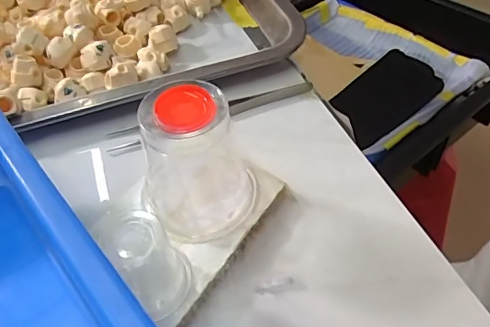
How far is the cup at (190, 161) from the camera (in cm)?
22.2
